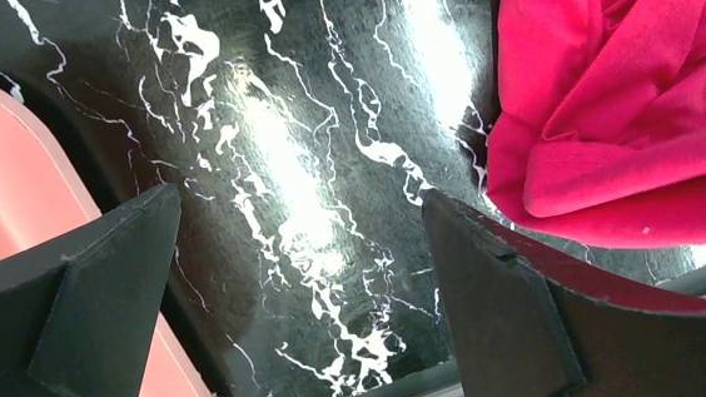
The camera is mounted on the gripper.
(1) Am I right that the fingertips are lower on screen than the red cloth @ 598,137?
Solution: Yes.
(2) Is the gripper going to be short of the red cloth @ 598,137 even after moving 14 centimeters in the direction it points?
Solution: no
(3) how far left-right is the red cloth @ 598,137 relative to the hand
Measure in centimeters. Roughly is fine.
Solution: Estimate: 18 centimeters to the right.
